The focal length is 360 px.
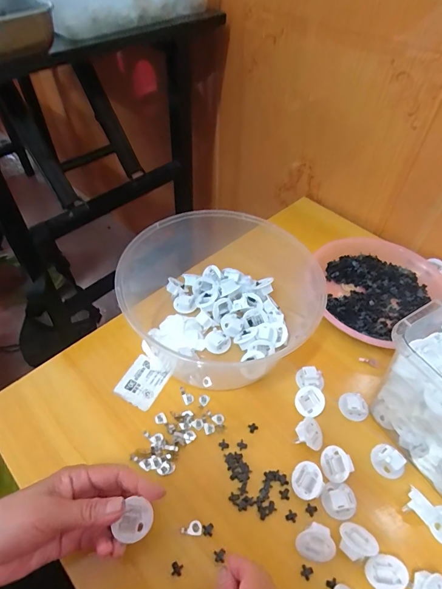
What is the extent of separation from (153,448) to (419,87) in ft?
1.773

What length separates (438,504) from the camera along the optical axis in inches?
13.61

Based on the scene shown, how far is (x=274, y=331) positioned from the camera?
0.446 meters

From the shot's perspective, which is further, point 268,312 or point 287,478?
point 268,312

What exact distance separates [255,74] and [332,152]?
0.196 metres

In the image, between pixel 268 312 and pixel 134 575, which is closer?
pixel 134 575

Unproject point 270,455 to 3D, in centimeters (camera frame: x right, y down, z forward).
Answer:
(5.1, 16.6, 37.1)

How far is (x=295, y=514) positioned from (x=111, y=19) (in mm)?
627

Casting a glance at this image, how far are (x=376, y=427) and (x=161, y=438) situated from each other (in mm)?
234

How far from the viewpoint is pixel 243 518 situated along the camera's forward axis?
0.334 metres

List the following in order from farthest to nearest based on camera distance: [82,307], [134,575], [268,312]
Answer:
[82,307] → [268,312] → [134,575]

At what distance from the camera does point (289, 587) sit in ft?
0.993

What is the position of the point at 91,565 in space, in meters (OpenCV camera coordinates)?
(-0.111, 0.231, 0.307)

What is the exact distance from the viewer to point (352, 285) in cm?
52.2

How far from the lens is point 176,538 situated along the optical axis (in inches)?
12.67

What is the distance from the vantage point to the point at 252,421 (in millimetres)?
393

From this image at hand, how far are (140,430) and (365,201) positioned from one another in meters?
0.503

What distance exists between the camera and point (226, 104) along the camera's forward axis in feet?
2.426

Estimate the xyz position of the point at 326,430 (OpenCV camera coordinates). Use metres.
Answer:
(0.115, 0.148, 0.392)

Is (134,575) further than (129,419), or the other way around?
(129,419)

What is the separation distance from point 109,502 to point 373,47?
1.987 feet

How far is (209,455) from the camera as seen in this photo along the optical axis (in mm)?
369

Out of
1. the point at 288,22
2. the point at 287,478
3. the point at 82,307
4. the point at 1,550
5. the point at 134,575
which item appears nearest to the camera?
the point at 1,550
